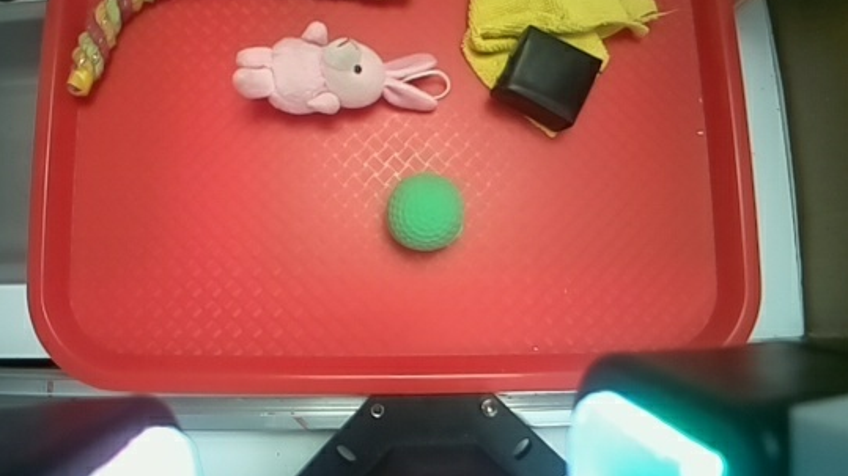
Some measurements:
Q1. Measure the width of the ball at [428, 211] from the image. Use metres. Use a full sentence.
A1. The real-world width of the ball at [428, 211] is close to 0.039 metres.

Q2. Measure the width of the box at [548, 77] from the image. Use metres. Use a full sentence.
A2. The real-world width of the box at [548, 77] is close to 0.046 metres.

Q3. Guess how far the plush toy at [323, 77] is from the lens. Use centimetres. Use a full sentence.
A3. Relative to the camera, the plush toy at [323, 77] sits at a depth of 27.1 centimetres.

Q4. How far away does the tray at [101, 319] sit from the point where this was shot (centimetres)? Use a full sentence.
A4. Seen from the camera, the tray at [101, 319] lies at a depth of 28.5 centimetres.

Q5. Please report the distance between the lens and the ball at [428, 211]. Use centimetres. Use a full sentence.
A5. The distance from the camera to the ball at [428, 211] is 26.4 centimetres.

